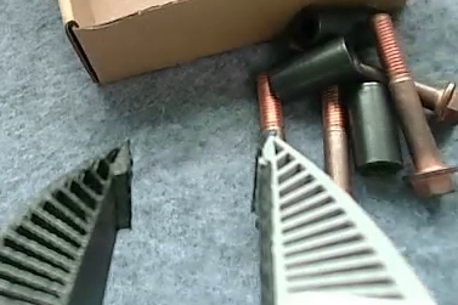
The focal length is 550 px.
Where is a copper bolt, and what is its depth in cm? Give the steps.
Location: (431, 180)
Edge pixels: (377, 49), (442, 193)
Span in the image = sqrt((442 - 377)^2 + (193 - 49)^2) = 158 px
Actual span ≈ 5.9 cm
Depth = focal length * actual span / span in the image = 550 * 5.9 / 158 = 20.5 cm
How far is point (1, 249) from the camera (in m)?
0.09
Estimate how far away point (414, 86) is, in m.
0.21
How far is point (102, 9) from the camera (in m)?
0.27
